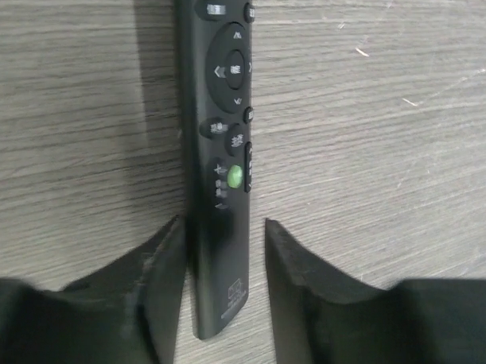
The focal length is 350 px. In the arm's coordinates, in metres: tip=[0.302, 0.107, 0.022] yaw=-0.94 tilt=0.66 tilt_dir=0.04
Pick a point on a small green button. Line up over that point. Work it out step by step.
Small green button: at (235, 176)
Going straight down, the gripper lands at: (225, 225)
Error right in the image ≈ 0.000 m
Error up in the image ≈ 0.026 m
Image right, in the arm's axes = (cos(yaw), sin(yaw)) = (cos(-0.94), sin(-0.94)) = (0.590, -0.808)
Image up, in the arm's axes = (-sin(yaw), cos(yaw)) = (0.808, 0.590)
Move = error right × image right + error up × image up = 0.000 × (0.590, -0.808) + 0.026 × (0.808, 0.590) = (0.021, 0.015) m
Target = tip + move = (0.302, 0.107) + (0.021, 0.015) = (0.323, 0.122) m
Length of the move = √(0.021² + 0.015²) = 0.026 m
Lined up before the move (within 0.02 m)? 0.026 ≥ 0.02, so no
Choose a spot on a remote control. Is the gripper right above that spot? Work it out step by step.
Remote control: at (221, 130)
Going straight down, the gripper lands at: (225, 225)
Error right in the image ≈ -0.006 m
Error up in the image ≈ 0.044 m
Image right, in the arm's axes = (cos(yaw), sin(yaw)) = (cos(-0.94), sin(-0.94)) = (0.590, -0.808)
Image up, in the arm's axes = (-sin(yaw), cos(yaw)) = (0.808, 0.590)
Move = error right × image right + error up × image up = -0.006 × (0.590, -0.808) + 0.044 × (0.808, 0.590) = (0.032, 0.031) m
Target = tip + move = (0.302, 0.107) + (0.032, 0.031) = (0.334, 0.138) m
Length of the move = √(0.032² + 0.031²) = 0.045 m
Lined up (within 0.02 m)? 0.045 ≥ 0.02, so no
